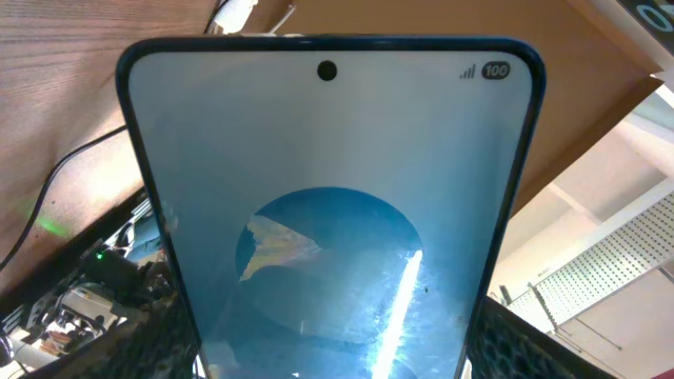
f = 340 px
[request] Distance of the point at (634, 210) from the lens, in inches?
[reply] 104.5
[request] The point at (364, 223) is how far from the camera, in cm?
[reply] 7.6
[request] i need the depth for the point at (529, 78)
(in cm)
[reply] 6.0
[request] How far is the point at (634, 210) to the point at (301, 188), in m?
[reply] 3.488
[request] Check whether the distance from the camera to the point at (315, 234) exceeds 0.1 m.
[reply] no
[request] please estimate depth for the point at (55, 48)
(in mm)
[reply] 239
